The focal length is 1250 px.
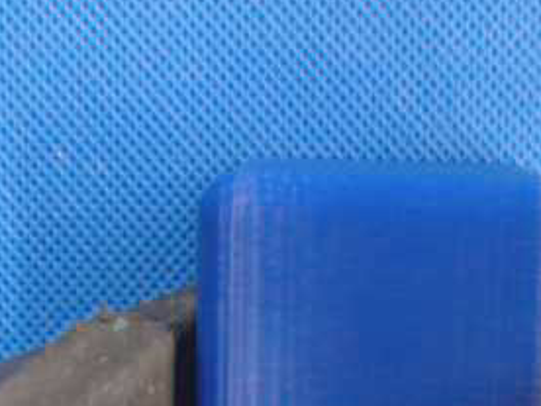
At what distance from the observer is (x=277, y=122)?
0.166 meters

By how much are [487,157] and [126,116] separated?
0.048 m

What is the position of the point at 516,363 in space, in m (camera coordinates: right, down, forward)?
(0.026, 0.017, 0.129)

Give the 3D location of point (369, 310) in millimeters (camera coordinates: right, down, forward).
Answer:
(10, 11, 130)

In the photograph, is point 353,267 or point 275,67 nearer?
point 353,267

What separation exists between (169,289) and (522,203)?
0.190 feet

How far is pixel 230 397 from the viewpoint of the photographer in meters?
0.131

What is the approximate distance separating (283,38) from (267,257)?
4.4 cm

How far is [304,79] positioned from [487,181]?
1.65 inches

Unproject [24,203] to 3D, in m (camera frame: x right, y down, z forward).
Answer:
(-0.033, 0.000, 0.169)

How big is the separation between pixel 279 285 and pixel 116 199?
0.044 meters

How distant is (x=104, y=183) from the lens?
0.552 ft

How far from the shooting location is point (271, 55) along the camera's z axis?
16.6 cm

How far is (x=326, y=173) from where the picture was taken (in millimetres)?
132

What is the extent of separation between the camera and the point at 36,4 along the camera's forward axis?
16.7cm

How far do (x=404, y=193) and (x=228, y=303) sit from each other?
0.071 feet

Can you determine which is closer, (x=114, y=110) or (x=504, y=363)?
(x=504, y=363)

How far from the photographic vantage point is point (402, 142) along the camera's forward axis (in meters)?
0.165

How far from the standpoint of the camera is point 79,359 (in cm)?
12.6

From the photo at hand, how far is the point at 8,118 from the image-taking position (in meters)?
0.168

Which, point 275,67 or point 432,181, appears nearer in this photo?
point 432,181
